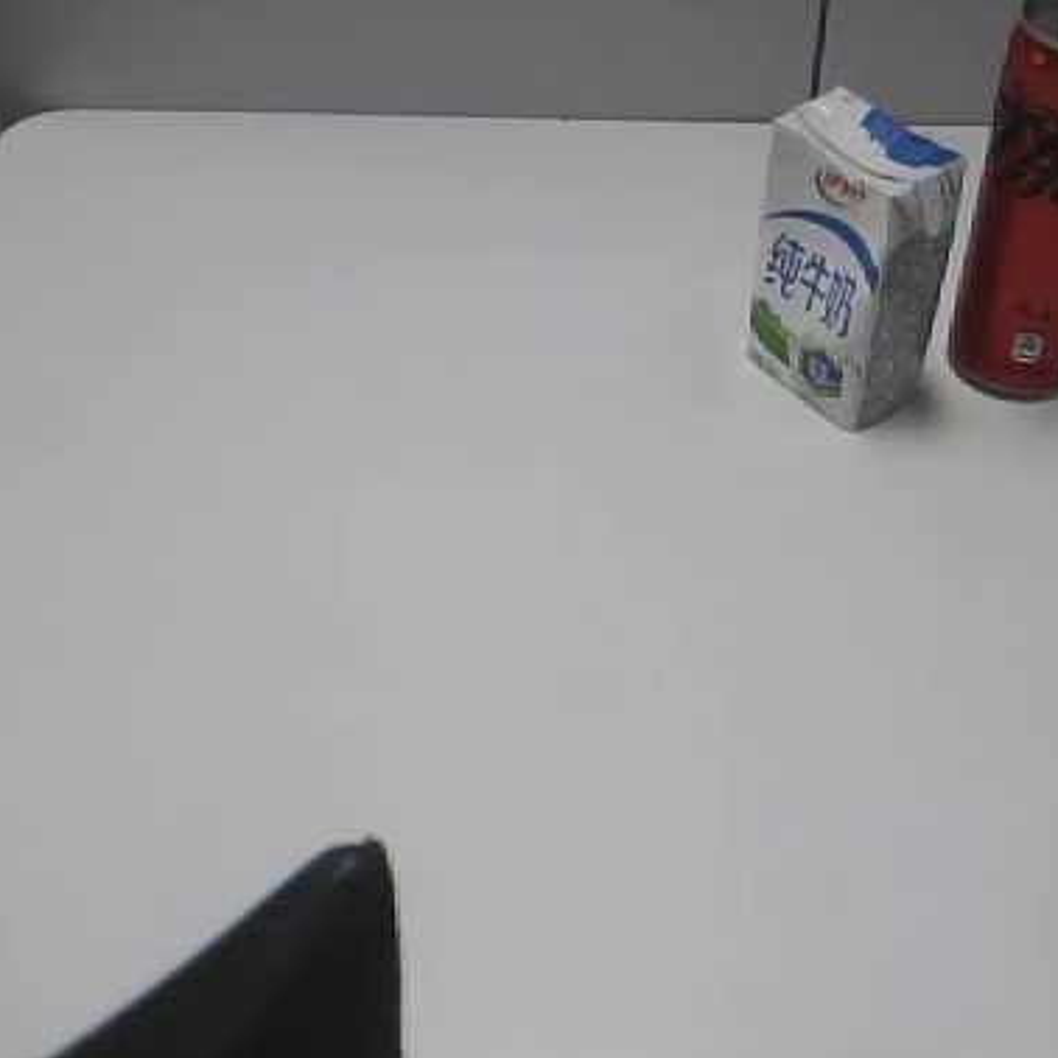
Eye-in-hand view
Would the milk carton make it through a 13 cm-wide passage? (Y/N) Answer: Y
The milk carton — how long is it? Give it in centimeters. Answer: ~11.0 cm
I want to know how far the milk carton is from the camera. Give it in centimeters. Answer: ~44.8 cm
